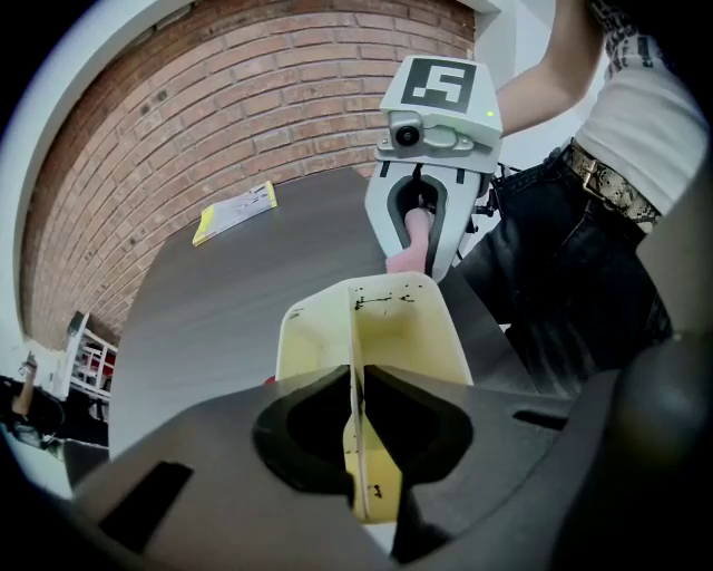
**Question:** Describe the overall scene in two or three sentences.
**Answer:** A gripper in the foreground holds the divider of a pale yellow container above a dark table, while a second, light-colored gripper holds something pink near it. A person in a white top, dark pants and a patterned belt stands at the right. A yellow and white packet lies on the table, with a curved-looking brick wall behind it.

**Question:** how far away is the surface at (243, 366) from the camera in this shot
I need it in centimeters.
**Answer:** Approximately 18 centimetres.

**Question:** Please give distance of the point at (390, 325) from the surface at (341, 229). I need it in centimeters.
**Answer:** Approximately 24 centimetres.

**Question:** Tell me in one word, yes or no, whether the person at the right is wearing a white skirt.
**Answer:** No

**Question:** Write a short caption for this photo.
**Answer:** Two grippers working over a dark table

